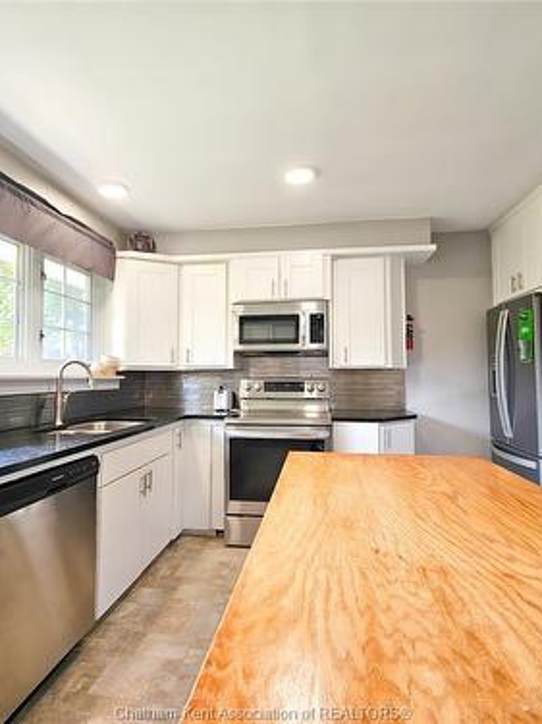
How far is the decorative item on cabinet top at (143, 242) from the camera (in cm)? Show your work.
Opposite edges: (127, 242), (156, 242)
True size ≈ 24.4 cm
Size in the image = 156 − 127 = 29 px
Focal length ≈ 400 px
Depth = focal length × true size ÷ size in the image = 400 × 24.4 ÷ 29 = 336.6 cm
